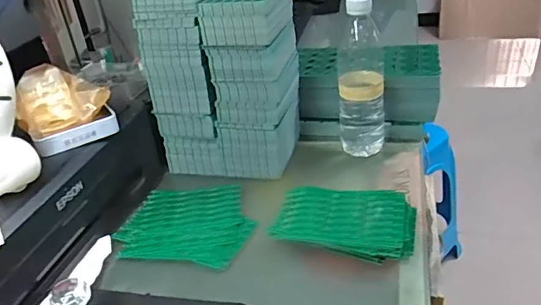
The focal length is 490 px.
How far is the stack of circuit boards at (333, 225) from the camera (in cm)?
57.3
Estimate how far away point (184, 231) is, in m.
0.62
